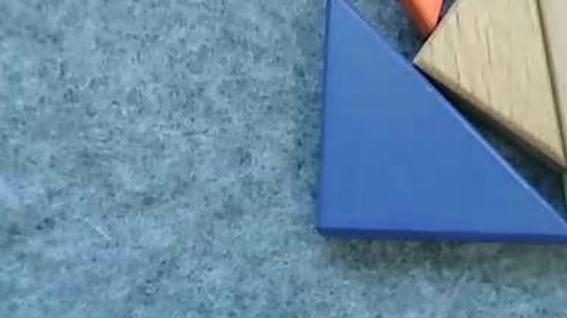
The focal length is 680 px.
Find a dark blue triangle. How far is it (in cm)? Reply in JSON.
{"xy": [401, 153], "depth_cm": 12.0}
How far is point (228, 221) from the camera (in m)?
0.13
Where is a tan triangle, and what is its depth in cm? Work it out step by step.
Location: (506, 63)
Endpoints: (418, 64), (543, 41)
Apparent size = sqrt((543 - 418)**2 + (64 - 41)**2) = 127 px
Physical size ~ 2.2 cm
Distance from the camera = focal length * physical size / apparent size = 680 * 2.2 / 127 = 11.8 cm
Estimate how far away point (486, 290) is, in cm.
12.8
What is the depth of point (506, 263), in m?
0.13
